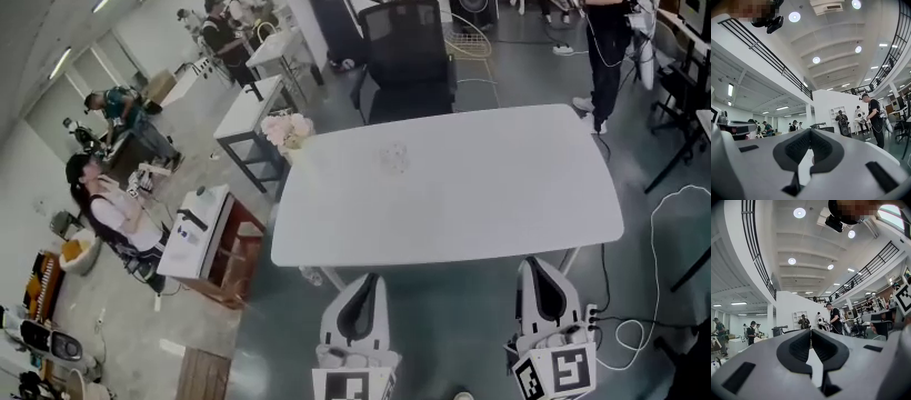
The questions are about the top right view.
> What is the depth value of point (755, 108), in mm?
roughly 4050 mm
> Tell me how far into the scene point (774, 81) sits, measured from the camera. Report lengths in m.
roughly 1.681 m
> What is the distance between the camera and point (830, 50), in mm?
roughly 4207 mm
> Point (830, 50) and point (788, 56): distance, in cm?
roughly 369.7 cm
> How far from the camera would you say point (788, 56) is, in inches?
roughly 126.6 in
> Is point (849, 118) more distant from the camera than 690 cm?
no
